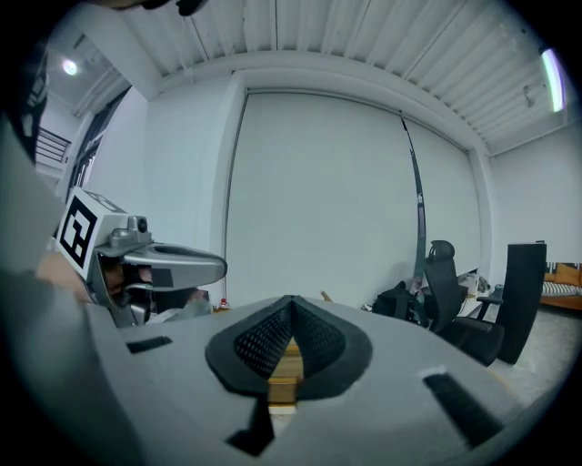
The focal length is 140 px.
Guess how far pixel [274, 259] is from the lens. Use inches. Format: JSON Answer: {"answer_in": 37.8}
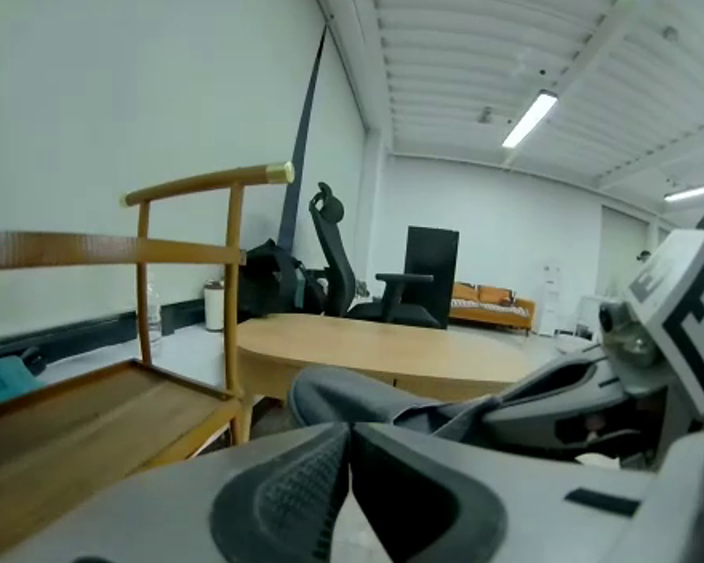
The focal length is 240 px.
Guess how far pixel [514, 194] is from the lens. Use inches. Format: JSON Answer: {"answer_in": 147.5}
